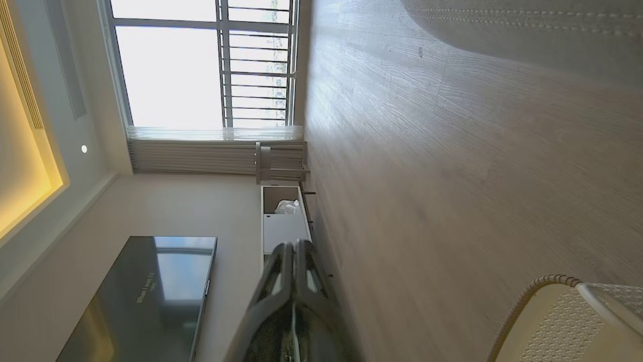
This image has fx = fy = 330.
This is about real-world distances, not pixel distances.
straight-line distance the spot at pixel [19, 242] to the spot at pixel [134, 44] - 82in
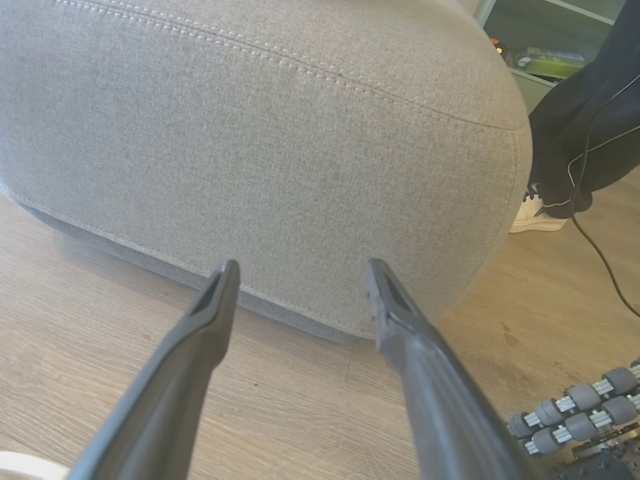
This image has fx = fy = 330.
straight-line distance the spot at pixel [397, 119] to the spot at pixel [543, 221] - 29in
